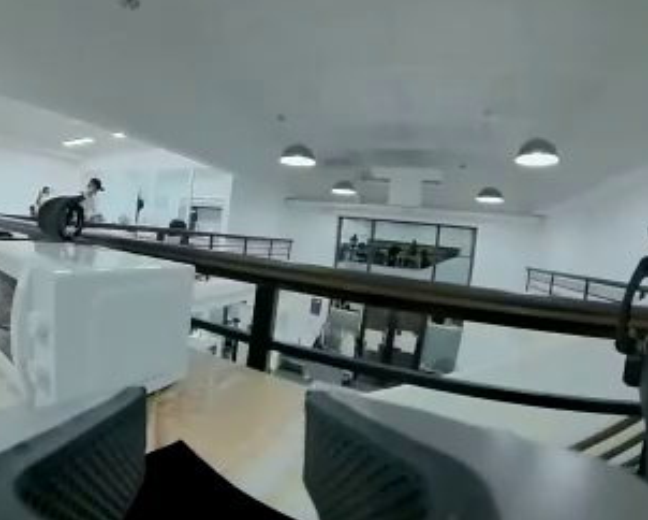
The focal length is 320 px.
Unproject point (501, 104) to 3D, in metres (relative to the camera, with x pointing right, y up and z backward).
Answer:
(2.399, 1.927, -3.933)

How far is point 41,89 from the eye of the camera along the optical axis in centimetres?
215.8

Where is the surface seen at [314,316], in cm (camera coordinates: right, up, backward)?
(-17.4, -114.4, -658.5)

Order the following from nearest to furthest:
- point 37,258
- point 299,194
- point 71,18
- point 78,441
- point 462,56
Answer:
point 78,441
point 37,258
point 71,18
point 462,56
point 299,194

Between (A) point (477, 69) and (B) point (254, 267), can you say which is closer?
(B) point (254, 267)

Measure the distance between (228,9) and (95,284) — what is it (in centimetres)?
327.0

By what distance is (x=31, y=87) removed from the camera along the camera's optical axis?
2.05 metres

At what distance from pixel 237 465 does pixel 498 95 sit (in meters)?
4.70

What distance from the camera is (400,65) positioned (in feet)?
11.33

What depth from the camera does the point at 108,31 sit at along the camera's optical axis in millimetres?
2120

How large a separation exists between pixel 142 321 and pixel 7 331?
26.4 cm

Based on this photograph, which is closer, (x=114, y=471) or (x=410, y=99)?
(x=114, y=471)

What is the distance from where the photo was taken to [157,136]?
12.557 feet

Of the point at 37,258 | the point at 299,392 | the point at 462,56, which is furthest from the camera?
the point at 462,56

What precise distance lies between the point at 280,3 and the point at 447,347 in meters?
6.79

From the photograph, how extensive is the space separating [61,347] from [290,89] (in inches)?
170.28

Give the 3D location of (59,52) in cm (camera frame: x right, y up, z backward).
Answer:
(-236.1, 196.1, -197.4)

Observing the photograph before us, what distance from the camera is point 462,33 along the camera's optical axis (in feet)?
9.36

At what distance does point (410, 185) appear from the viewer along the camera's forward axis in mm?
5988

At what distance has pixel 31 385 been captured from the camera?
34.6 cm

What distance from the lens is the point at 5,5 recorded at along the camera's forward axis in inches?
50.28

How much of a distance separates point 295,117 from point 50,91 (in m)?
3.41

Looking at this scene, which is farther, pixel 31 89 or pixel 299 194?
pixel 299 194
